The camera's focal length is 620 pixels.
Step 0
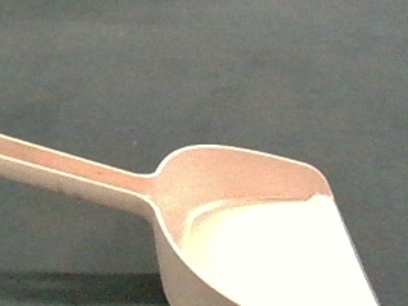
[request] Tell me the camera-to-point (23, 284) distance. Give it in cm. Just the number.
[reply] 41.9
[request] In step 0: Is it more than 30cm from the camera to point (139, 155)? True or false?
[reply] True.
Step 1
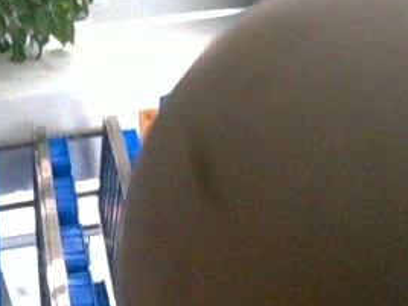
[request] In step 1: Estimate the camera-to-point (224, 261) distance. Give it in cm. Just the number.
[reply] 6.4
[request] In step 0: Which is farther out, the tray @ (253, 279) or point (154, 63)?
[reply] point (154, 63)
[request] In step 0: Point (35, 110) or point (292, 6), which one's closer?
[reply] point (35, 110)
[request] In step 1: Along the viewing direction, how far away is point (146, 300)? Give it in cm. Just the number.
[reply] 7.1
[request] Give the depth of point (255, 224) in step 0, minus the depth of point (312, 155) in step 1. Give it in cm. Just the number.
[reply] 44.7
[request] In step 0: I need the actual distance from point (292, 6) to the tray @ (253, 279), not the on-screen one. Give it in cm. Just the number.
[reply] 95.0
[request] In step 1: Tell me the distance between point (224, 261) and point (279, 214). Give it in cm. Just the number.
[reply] 0.8
